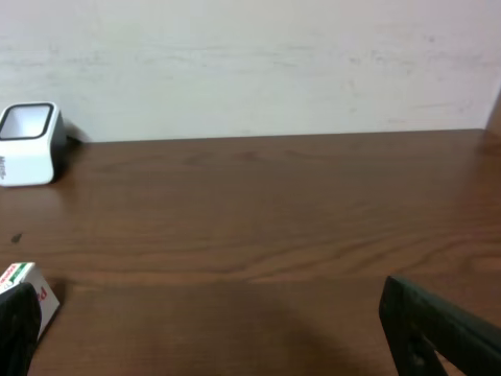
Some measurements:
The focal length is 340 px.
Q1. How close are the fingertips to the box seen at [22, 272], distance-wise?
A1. About 22.3 centimeters.

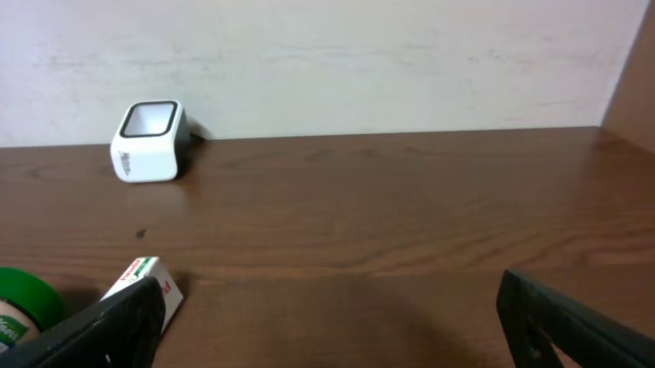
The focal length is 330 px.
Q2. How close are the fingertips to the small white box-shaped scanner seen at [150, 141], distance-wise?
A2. About 44.6 centimeters.

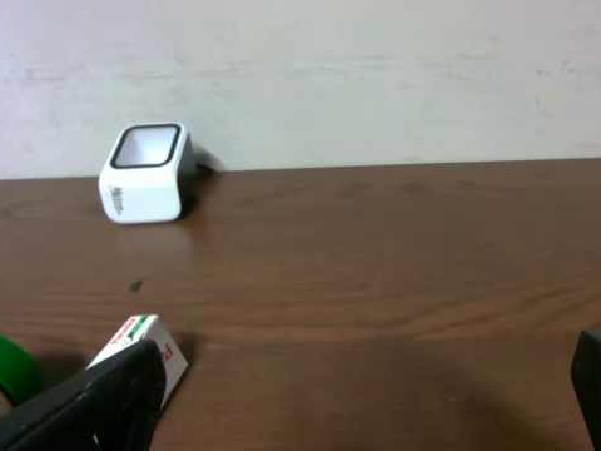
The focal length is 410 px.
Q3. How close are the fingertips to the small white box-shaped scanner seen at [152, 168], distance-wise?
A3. About 45.0 centimeters.

